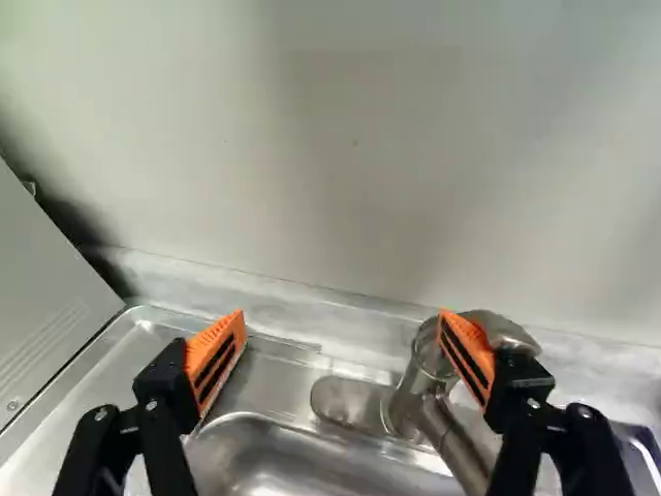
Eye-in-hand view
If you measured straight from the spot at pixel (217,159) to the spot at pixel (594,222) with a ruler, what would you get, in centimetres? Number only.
36.0
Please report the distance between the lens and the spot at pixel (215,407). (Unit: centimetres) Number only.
33.0
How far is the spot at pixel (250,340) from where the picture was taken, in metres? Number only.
0.401
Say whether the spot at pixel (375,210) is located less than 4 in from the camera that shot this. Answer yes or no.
no
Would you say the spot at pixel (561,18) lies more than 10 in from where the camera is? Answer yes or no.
no
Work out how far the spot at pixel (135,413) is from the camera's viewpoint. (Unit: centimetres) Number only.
10.1
